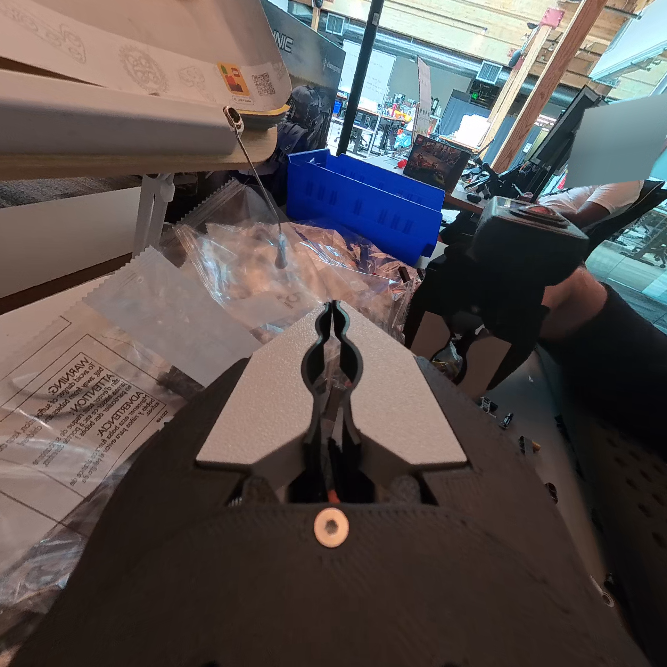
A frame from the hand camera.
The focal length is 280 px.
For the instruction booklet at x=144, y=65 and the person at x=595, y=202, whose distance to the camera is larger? person
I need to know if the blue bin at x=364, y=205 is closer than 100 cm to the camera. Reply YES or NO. YES
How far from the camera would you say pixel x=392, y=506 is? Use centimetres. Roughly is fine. 5
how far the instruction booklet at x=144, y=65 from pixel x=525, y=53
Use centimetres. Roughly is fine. 714
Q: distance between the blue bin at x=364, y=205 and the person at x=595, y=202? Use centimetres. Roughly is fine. 112
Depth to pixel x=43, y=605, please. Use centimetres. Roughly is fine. 12
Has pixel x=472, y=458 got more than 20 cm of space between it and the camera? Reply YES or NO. NO
